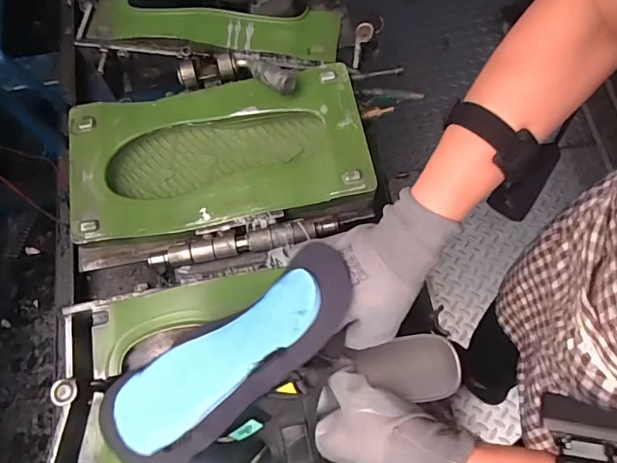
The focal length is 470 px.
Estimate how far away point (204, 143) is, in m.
0.573
